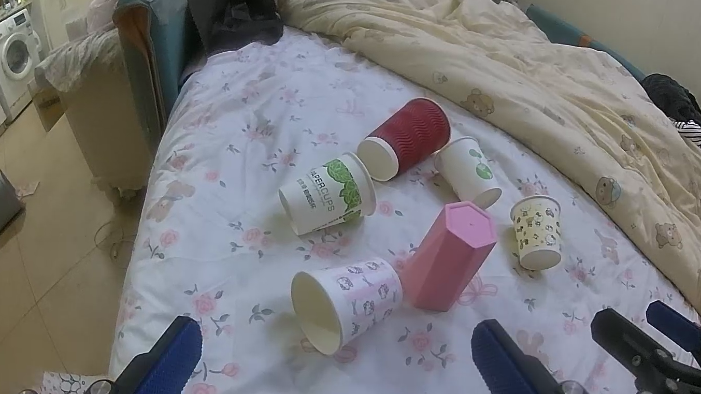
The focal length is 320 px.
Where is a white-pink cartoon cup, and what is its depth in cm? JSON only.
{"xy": [347, 301], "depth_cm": 22.2}
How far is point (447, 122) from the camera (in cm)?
41.8
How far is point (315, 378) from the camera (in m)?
0.237
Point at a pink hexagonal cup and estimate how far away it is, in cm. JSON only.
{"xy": [451, 254], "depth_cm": 24.5}
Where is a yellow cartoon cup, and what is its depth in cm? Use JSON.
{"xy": [537, 231], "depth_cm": 31.4}
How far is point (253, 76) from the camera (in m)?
0.538
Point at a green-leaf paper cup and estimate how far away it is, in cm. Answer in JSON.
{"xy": [329, 195], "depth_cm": 30.4}
